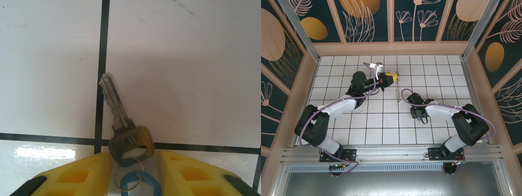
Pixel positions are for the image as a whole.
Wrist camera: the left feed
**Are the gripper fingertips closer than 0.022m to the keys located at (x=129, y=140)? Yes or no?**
Yes.

